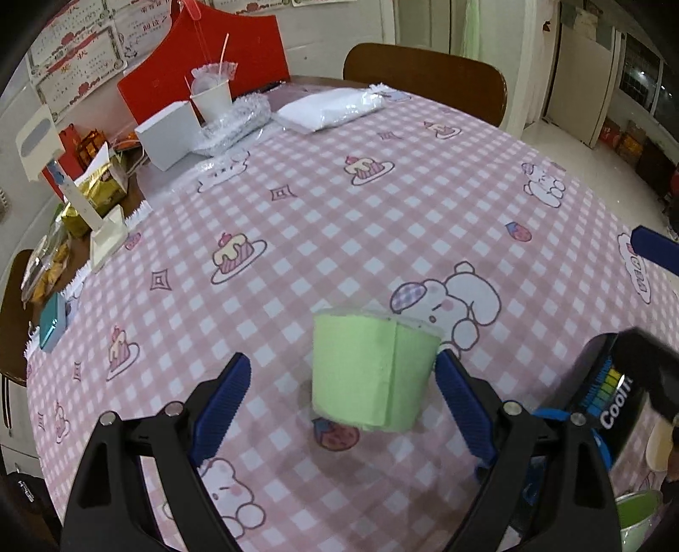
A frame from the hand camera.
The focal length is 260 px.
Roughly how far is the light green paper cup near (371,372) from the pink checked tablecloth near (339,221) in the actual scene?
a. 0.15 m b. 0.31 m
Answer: a
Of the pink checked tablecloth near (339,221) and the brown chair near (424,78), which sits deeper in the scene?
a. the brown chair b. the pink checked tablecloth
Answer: a
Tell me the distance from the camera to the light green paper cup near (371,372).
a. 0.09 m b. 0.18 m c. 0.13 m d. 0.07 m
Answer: a
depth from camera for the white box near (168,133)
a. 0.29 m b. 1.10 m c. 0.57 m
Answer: a
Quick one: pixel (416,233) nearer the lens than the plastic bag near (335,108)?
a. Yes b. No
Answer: a
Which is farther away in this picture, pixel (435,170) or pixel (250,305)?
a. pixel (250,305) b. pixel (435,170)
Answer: b
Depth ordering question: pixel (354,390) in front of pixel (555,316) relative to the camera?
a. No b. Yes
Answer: b
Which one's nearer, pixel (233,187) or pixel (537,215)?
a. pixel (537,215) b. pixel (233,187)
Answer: a
